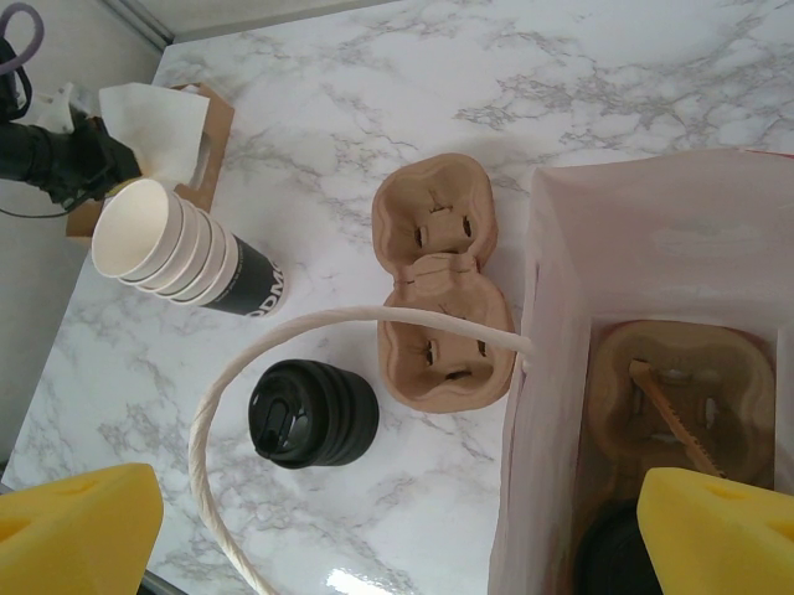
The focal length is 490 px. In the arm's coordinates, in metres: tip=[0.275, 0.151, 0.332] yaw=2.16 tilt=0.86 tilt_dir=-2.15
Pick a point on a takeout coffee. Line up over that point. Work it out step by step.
Takeout coffee: pixel (608, 558)
Going straight down, the gripper lands at: (545, 483)
Error right in the picture ~ 0.025 m
Error up in the picture ~ -0.034 m
Picture right, in the arm's axes = (cos(yaw), sin(yaw)) = (cos(2.16), sin(2.16)) = (-0.556, 0.831)
Picture up, in the arm's axes = (-sin(yaw), cos(yaw)) = (-0.831, -0.556)
Move = error right * picture right + error up * picture up = 0.025 * (-0.556, 0.831) + (-0.034) * (-0.831, -0.556) = (0.014, 0.040) m
Goal = tip + move = (0.275, 0.151) + (0.014, 0.040) = (0.289, 0.191) m
Distance to move = sqrt(0.014**2 + 0.040**2) = 0.042 m
Lined up before moving (within 0.02 m)? 0.042 >= 0.02, so no
